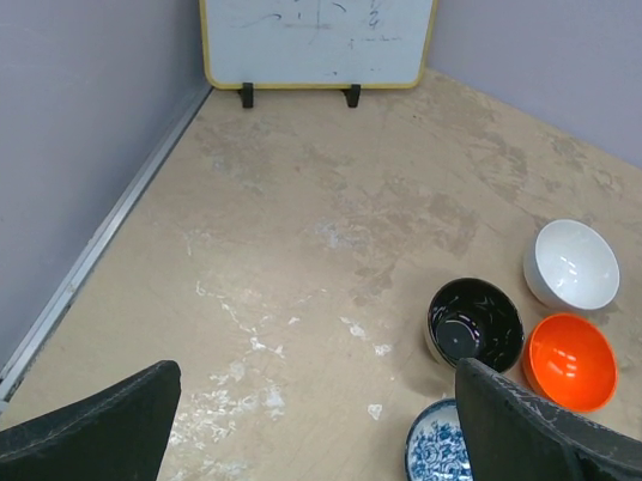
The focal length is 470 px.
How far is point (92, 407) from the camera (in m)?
0.101
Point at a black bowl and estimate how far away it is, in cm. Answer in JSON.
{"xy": [473, 320], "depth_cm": 54.6}
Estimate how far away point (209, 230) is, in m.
0.537
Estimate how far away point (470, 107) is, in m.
0.702
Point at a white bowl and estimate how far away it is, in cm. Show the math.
Pixel: (569, 263)
Endpoints: (524, 265), (617, 265)
Size in pixels = 617 - 524 = 93 px
Actual size ≈ 11.7 cm
Distance from the camera = focal length * actual size / size in pixels = 470 * 11.7 / 93 = 59.1 cm
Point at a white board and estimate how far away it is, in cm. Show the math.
Pixel: (266, 42)
Endpoints: (204, 44), (427, 44)
Size in pixels = 427 - 204 = 223 px
Actual size ≈ 29.4 cm
Distance from the camera = focal length * actual size / size in pixels = 470 * 29.4 / 223 = 62.0 cm
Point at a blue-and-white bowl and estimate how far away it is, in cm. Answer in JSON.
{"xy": [438, 473], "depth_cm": 48.8}
